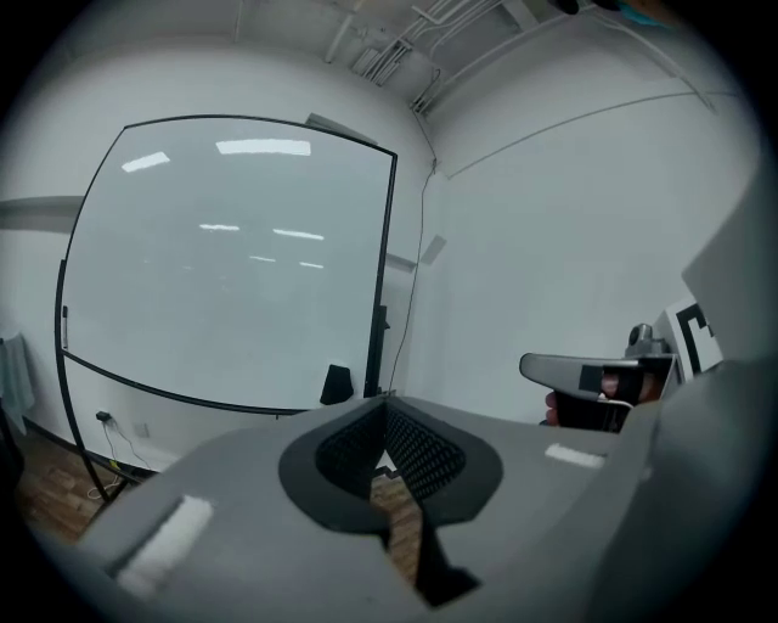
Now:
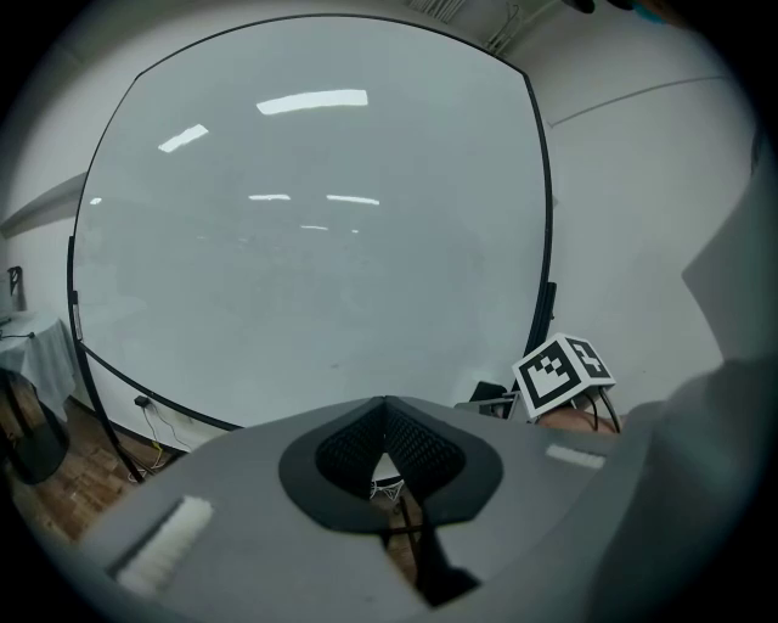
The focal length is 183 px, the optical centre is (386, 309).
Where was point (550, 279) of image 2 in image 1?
[382, 303]
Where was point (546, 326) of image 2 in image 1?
[382, 333]
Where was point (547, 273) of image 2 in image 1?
[379, 300]
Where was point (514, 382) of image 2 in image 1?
[367, 369]
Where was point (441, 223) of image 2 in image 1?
[302, 280]
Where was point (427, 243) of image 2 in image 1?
[294, 291]
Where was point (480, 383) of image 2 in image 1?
[331, 366]
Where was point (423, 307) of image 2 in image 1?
[294, 323]
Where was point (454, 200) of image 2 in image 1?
[310, 267]
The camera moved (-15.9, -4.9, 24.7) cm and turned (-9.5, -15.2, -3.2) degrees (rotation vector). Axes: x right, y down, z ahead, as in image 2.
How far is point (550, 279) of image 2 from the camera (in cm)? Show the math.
Match in image 1: (382, 303)
Lens distortion: too large to triangulate
Depth: about 26.0 cm
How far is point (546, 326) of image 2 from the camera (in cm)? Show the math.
Match in image 1: (382, 333)
Lens distortion: too large to triangulate
Depth: about 26.5 cm
